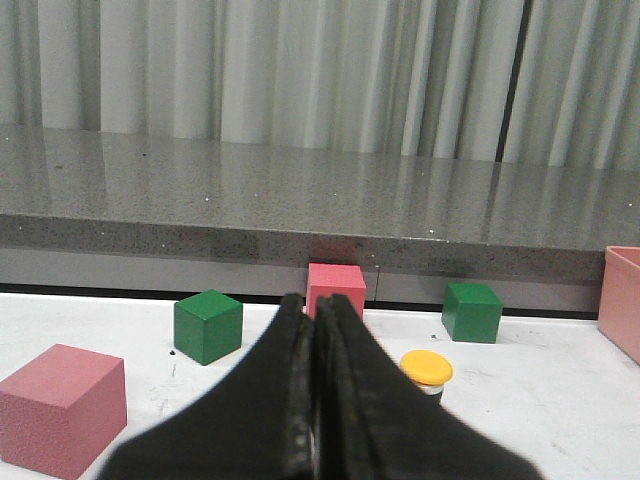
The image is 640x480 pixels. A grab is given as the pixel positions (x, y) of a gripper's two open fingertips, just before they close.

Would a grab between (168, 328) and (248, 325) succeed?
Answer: Yes

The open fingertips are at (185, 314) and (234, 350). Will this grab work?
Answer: Yes

